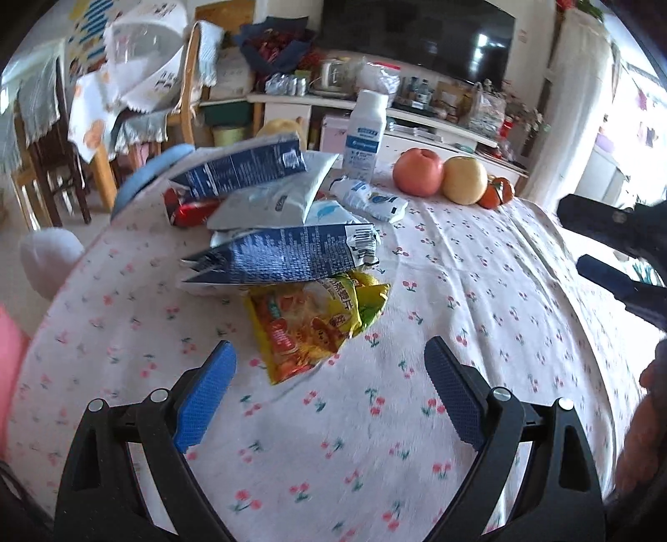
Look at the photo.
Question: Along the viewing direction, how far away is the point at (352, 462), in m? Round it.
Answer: Approximately 0.11 m.

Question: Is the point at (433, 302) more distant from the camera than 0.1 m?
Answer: Yes.

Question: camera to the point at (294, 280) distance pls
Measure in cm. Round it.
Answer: Approximately 15 cm.

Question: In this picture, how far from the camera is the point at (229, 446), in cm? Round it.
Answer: Approximately 11 cm.

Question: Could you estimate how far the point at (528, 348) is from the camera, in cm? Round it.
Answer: Approximately 18 cm.

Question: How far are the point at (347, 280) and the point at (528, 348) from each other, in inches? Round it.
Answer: Approximately 8 in.

